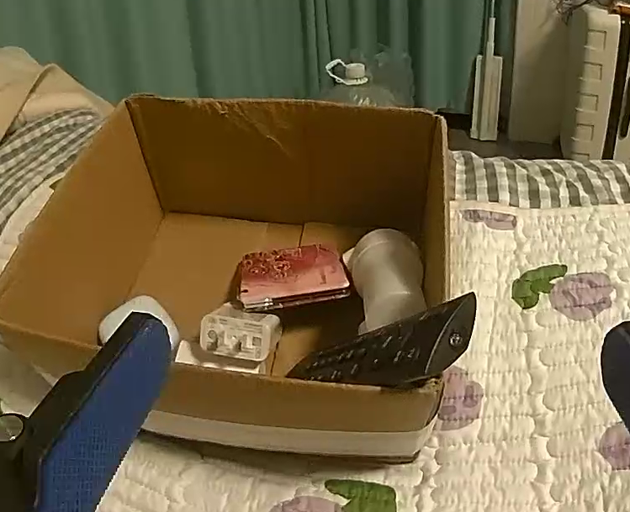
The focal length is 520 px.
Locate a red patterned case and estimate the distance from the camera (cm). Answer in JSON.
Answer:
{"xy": [294, 273], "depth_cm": 32.1}

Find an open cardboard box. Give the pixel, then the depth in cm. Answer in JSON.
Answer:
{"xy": [221, 143], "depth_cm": 34.3}

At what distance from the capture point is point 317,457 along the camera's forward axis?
0.270m

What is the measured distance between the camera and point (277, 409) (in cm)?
21.3

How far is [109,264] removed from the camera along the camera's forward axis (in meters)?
0.330

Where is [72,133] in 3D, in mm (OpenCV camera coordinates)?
(-307, -140, 588)

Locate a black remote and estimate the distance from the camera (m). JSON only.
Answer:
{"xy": [389, 345], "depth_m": 0.207}

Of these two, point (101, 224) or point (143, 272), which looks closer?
point (101, 224)

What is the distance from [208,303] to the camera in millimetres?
347

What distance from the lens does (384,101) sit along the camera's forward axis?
1.508 m

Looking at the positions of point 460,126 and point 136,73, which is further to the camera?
point 460,126

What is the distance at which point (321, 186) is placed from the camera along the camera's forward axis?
36.0cm

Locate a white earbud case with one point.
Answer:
[120,319]

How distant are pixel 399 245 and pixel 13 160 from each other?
1.569 ft

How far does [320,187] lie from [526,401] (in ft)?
0.648

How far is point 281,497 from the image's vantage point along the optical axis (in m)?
0.252

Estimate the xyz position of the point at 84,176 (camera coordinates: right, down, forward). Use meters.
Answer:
(-0.143, -0.044, 0.295)

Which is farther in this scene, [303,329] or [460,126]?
[460,126]

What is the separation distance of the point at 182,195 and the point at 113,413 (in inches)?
12.32

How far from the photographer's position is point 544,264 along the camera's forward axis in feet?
1.114

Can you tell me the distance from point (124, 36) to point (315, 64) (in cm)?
110.0

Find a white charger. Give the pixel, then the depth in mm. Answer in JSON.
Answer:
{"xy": [240, 334], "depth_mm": 280}

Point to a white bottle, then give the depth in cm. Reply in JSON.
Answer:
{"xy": [389, 273], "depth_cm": 27.2}
